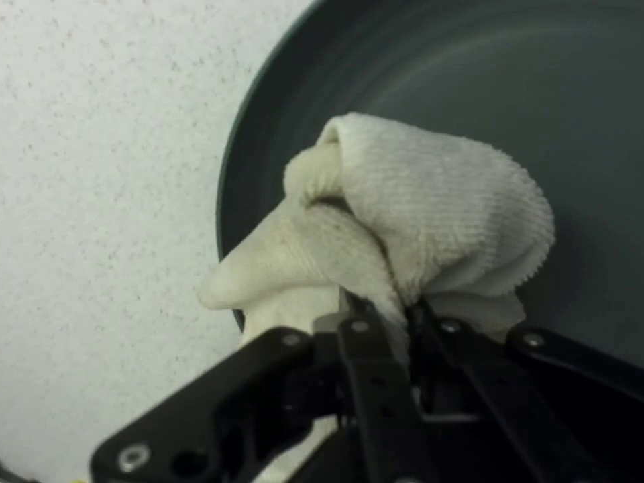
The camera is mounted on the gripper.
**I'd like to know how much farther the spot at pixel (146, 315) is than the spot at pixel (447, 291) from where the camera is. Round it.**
approx. 14 centimeters

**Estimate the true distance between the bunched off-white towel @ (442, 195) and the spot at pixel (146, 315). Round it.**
approx. 22 centimeters

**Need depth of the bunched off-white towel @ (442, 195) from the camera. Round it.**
approx. 14 centimeters

